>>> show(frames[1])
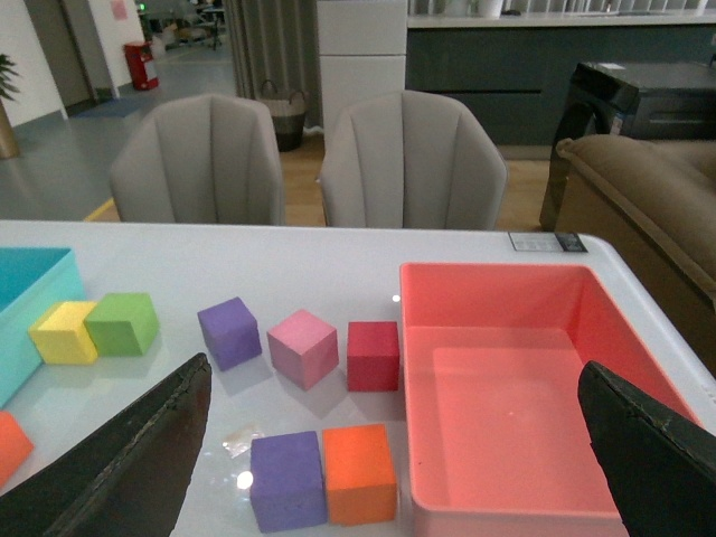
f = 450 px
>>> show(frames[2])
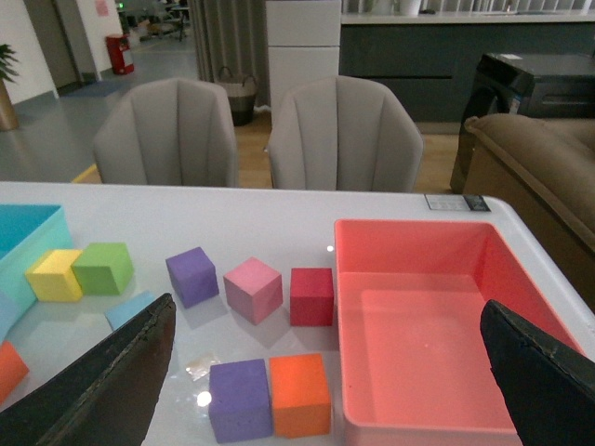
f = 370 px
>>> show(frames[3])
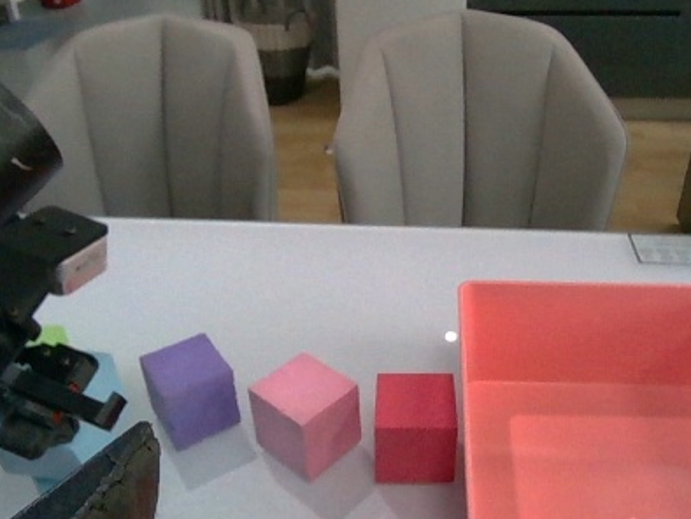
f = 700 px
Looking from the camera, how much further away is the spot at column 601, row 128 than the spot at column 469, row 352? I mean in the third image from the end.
The range offset of the spot at column 601, row 128 beyond the spot at column 469, row 352 is 1.216 metres.
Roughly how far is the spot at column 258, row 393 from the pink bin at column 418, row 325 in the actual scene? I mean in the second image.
Going straight from the spot at column 258, row 393 to the pink bin at column 418, row 325 covers 0.263 metres.
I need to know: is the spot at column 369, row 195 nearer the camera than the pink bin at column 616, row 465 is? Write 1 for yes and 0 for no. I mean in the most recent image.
0
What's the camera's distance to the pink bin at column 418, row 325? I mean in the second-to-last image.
The pink bin at column 418, row 325 is at a depth of 0.532 metres.
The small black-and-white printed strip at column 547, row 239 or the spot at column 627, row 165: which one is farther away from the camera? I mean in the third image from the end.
Of the small black-and-white printed strip at column 547, row 239 and the spot at column 627, row 165, the one farther from the camera is the spot at column 627, row 165.
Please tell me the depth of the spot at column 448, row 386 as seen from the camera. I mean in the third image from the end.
The spot at column 448, row 386 appears at a camera distance of 0.539 metres.
